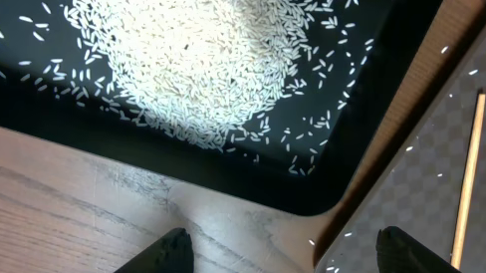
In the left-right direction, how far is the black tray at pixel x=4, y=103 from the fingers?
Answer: left 16.9 centimetres
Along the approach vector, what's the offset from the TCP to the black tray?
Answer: 11.1 centimetres
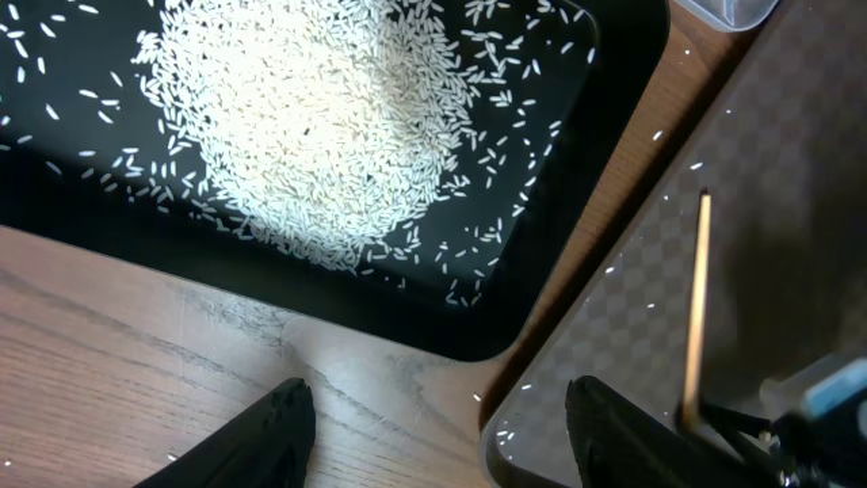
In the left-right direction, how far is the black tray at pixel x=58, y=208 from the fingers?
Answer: left 16.9 centimetres
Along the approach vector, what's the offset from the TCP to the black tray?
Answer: 11.1 centimetres
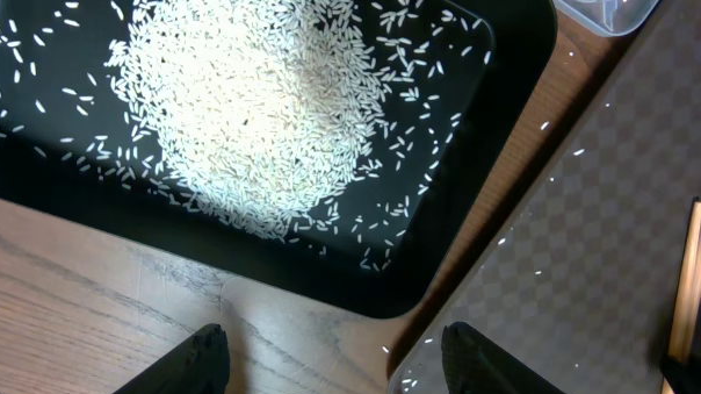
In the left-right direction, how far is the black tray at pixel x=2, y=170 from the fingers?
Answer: left 17.7 centimetres
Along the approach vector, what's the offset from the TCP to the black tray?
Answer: 11.8 centimetres
